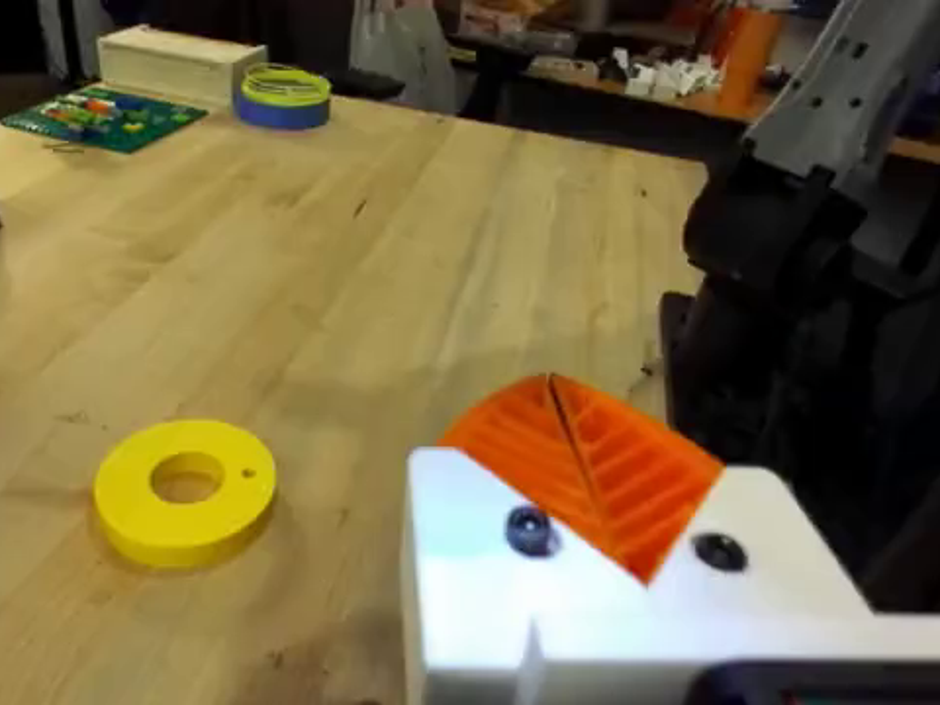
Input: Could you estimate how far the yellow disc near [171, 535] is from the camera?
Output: 0.328 m.
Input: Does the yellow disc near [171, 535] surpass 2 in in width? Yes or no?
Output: Yes.
